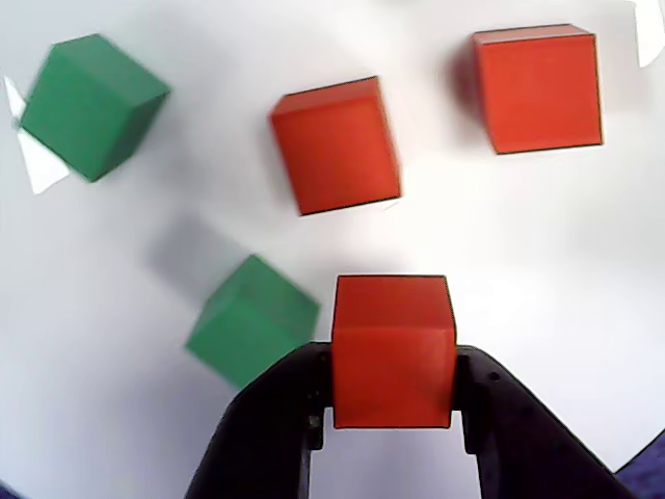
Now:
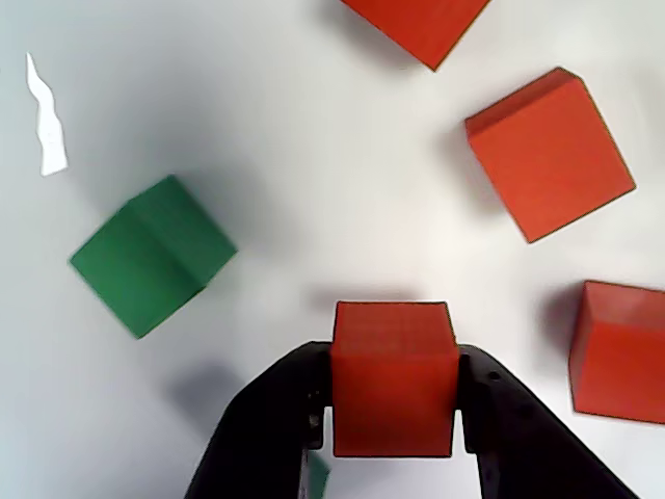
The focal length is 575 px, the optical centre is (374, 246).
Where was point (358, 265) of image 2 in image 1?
[310, 55]
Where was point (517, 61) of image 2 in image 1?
out of view
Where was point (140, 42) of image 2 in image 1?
out of view
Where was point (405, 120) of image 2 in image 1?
out of view
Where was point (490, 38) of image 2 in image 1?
out of view
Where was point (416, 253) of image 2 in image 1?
[359, 29]
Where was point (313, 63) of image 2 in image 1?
out of view
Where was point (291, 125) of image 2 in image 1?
out of view
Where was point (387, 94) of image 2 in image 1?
out of view
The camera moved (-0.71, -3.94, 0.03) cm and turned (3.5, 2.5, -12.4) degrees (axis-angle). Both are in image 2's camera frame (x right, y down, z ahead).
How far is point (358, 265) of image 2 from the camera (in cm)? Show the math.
Same point in image 1: (310, 55)
Lens distortion: too large to triangulate
Estimated depth ≈ 11.5 cm
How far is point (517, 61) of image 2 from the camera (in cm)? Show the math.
Same point in image 1: out of view, so can't triangulate
Estimated depth ≈ 9.6 cm
